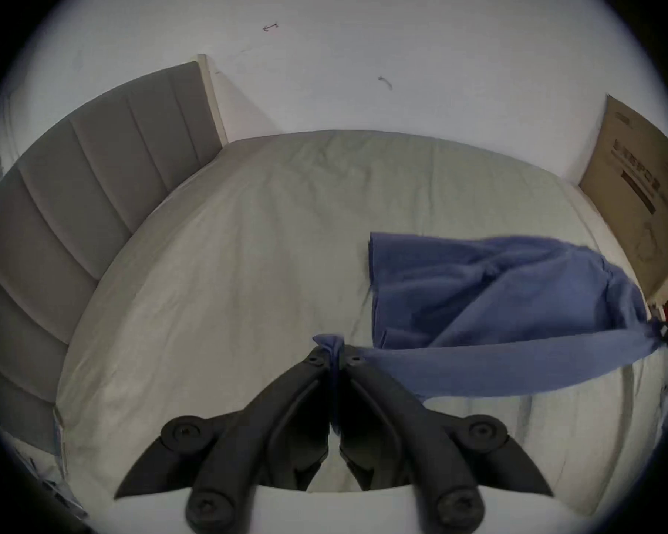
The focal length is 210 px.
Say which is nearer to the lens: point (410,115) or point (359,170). point (359,170)
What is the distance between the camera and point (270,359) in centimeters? 18.2 cm
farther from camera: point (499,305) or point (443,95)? point (443,95)
